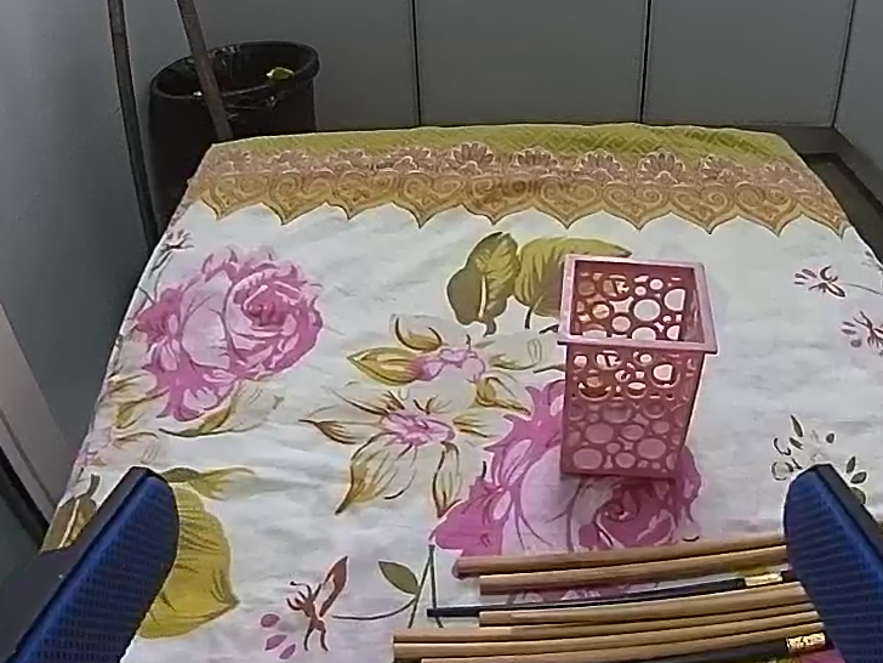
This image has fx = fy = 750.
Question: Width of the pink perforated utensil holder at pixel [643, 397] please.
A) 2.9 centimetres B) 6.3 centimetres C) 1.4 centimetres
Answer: B

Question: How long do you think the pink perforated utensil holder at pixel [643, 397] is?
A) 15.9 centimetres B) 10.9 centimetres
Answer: B

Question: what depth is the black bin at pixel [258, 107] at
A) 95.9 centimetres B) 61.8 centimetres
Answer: A

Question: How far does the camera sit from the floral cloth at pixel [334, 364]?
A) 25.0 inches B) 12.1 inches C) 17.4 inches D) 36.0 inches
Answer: C

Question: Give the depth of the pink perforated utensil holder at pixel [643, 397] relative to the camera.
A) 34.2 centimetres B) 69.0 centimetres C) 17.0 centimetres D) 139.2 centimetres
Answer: A

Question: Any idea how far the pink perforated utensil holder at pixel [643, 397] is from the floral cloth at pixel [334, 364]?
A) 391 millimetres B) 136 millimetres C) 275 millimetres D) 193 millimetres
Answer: D

